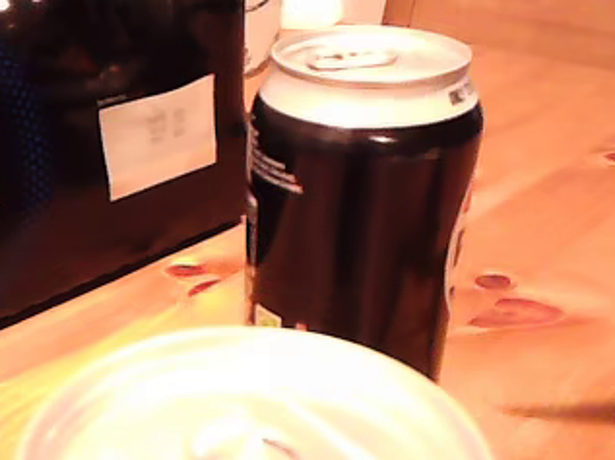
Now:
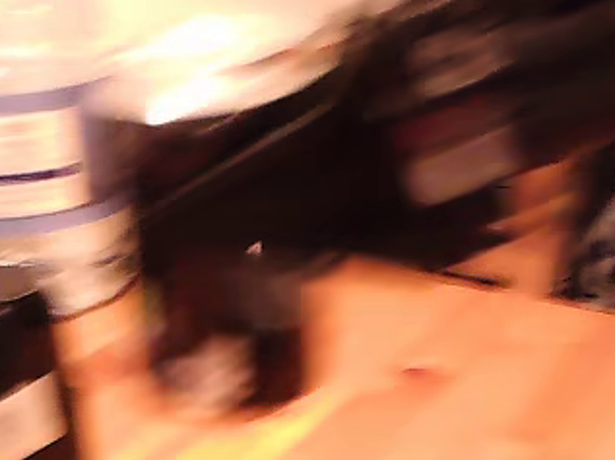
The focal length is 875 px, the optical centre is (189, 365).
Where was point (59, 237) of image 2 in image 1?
out of view
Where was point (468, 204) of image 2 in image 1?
moved
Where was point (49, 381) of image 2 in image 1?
[214, 85]
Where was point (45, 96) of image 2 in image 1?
out of view
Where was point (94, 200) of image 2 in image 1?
out of view
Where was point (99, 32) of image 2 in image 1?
out of view
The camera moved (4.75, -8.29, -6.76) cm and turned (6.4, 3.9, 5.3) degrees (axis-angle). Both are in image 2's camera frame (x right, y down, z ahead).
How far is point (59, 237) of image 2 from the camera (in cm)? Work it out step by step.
In image 1: out of view, so can't triangulate
Depth by eye: about 63.9 cm
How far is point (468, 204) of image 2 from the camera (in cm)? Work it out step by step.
In image 1: it moved, so can't triangulate
Depth by eye: about 19.4 cm
